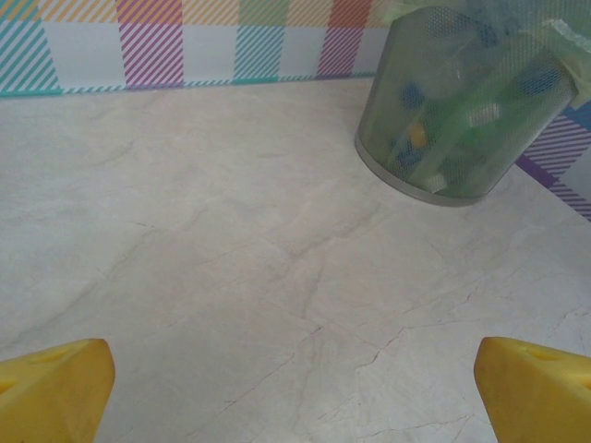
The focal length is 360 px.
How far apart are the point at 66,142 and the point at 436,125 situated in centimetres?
42.8

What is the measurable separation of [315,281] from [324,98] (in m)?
0.383

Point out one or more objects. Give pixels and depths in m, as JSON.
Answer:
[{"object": "bin", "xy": [462, 101], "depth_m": 0.385}]

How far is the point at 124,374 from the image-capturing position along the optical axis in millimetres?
264

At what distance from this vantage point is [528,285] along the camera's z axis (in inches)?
16.28

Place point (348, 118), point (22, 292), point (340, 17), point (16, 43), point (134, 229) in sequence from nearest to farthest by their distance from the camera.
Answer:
point (22, 292) → point (134, 229) → point (16, 43) → point (348, 118) → point (340, 17)

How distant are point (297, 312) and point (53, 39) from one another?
1.525 ft

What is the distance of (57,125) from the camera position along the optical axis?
1.429 ft

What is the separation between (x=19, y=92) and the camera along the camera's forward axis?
484 mm

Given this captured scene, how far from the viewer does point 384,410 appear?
28.4 centimetres

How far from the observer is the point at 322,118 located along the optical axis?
0.577 meters

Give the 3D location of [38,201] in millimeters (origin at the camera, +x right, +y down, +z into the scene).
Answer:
(-248, -21, 353)

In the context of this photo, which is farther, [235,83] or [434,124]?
[235,83]

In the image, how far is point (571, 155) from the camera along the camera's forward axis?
607mm

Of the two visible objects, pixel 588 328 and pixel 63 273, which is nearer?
pixel 63 273

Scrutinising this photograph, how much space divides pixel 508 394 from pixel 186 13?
0.588m

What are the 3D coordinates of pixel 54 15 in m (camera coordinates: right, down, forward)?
(-0.292, -0.258, 0.446)

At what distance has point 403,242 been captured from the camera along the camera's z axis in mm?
419
